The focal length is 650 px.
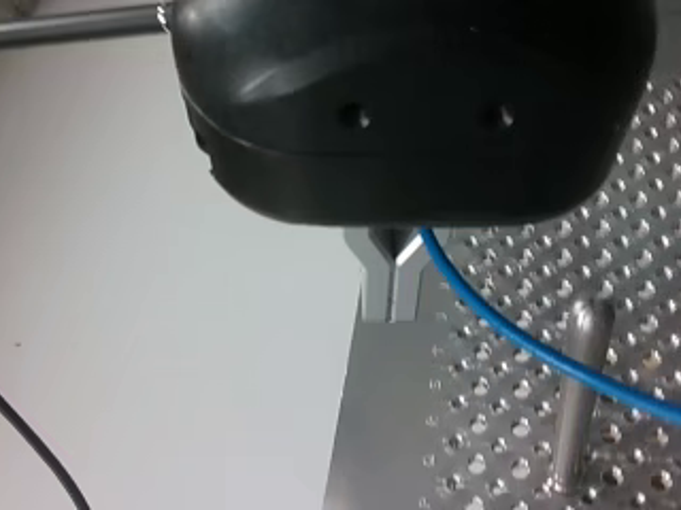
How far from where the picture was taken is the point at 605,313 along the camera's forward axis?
0.563 feet

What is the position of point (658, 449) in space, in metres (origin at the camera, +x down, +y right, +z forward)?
(0.088, 0.144, 0.291)

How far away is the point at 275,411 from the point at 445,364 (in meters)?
0.100

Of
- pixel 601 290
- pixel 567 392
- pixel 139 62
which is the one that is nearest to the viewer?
pixel 567 392

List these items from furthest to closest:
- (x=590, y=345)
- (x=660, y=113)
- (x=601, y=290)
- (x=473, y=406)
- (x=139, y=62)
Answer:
(x=139, y=62), (x=660, y=113), (x=601, y=290), (x=473, y=406), (x=590, y=345)

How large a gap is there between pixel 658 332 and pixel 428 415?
12.2 centimetres

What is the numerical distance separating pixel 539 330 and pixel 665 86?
0.624 feet

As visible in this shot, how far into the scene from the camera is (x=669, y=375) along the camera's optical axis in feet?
1.014

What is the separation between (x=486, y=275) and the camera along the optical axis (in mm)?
364

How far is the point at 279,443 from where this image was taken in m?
0.350

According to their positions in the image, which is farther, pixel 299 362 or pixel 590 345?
pixel 299 362

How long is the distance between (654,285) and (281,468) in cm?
21.8

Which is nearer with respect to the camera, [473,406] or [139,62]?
[473,406]

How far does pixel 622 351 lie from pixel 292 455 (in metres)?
0.178

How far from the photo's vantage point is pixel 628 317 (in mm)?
330

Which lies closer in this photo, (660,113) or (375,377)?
(375,377)

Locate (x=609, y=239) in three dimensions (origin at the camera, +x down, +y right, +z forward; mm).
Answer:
(-9, 149, 358)

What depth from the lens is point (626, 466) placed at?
0.954 feet

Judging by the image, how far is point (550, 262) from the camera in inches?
14.12

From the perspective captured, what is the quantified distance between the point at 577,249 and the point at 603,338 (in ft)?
0.631

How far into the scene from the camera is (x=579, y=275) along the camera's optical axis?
1.156 ft

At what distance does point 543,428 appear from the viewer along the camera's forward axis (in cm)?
30.9

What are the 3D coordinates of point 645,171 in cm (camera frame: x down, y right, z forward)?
(-4.9, 17.7, 37.8)
